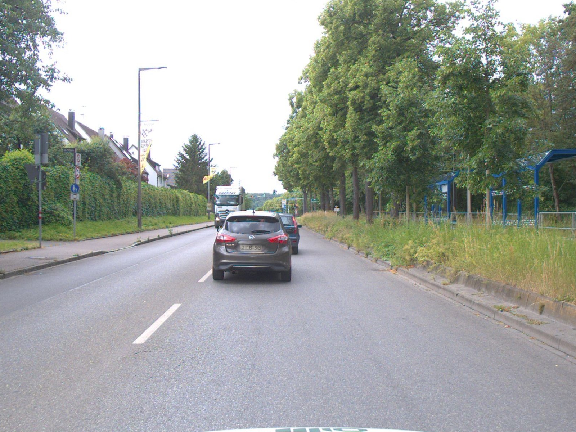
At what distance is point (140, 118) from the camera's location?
41214mm

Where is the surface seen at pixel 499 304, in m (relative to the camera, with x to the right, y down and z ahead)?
(3.36, 1.33, 9.24)

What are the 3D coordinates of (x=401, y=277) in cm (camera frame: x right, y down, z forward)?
(278, 144, 1421)

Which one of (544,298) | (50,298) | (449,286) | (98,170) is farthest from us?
(98,170)

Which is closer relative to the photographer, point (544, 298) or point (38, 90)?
point (544, 298)

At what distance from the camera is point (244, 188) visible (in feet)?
206

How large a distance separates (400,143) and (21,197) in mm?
18460

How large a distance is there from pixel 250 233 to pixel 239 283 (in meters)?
1.08

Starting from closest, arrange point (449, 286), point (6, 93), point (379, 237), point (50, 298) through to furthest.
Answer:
point (50, 298) < point (449, 286) < point (6, 93) < point (379, 237)

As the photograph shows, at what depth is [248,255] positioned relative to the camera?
12.2m

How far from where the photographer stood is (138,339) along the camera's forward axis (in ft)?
23.2

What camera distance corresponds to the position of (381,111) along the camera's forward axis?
1129 inches

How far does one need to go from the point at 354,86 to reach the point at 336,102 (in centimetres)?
162

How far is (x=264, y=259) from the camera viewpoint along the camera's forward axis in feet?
40.2

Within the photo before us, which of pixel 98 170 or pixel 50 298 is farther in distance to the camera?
pixel 98 170

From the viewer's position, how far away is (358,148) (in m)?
29.4

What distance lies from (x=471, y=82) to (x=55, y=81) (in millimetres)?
11276

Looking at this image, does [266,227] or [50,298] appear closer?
[50,298]

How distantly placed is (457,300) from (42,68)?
47.7 feet

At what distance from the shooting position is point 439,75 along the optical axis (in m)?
14.9

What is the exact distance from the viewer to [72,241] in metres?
27.5

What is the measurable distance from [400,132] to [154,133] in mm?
22703

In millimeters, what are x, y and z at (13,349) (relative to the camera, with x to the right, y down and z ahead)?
(-3120, 1447, 6639)
